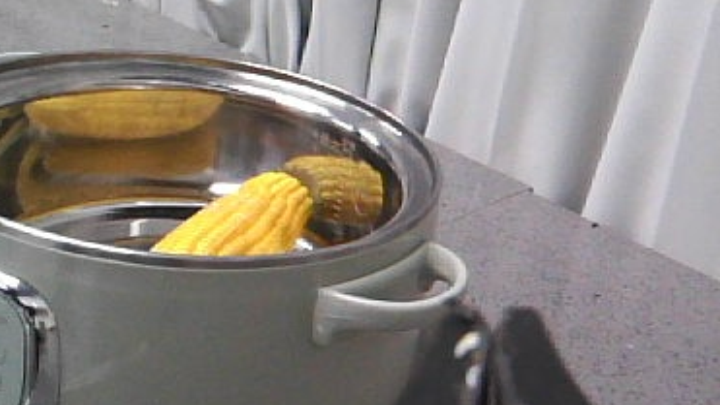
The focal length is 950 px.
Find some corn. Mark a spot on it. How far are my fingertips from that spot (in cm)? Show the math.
Where the fingertips would meet: at (500, 373), depth ≈ 11.7 cm
Corn: at (148, 111), depth ≈ 53.6 cm
Forward = object depth − fingertip depth = 53.6 − 11.7 = 41.9 cm
Right of the fingertips ≈ -19.5 cm
Down from the fingertips ≈ -3.4 cm
Straight-line distance = √(forward² + right² + down²) = √(41.9² + (-19.5)² + (-3.4)²) = 46.3 cm
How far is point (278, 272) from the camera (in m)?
0.36
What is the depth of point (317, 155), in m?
0.54
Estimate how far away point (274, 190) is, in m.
0.52
